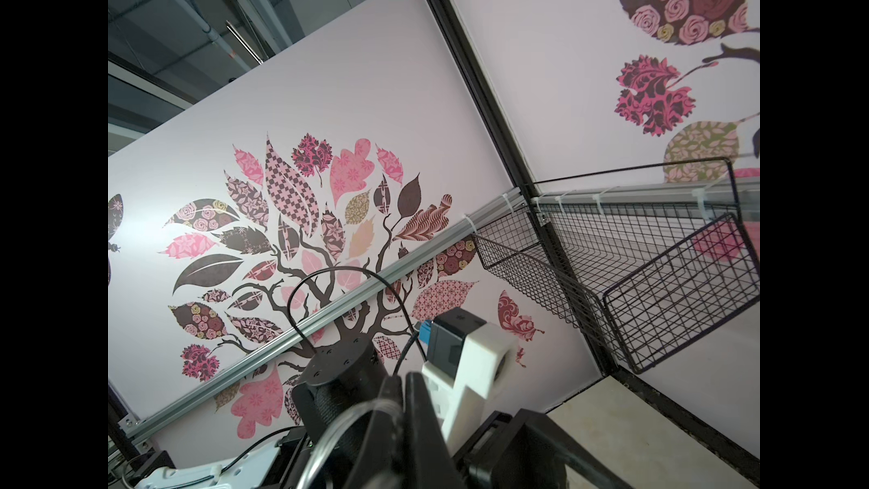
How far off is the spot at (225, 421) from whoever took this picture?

606 mm

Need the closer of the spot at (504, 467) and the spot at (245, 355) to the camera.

the spot at (504, 467)

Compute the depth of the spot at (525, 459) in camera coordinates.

197 mm

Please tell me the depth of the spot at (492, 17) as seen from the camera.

473 mm

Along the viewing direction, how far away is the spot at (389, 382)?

92 mm

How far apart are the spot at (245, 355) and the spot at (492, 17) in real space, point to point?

813 mm

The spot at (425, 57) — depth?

578 mm

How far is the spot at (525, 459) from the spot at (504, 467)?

26 mm

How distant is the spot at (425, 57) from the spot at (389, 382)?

641 mm

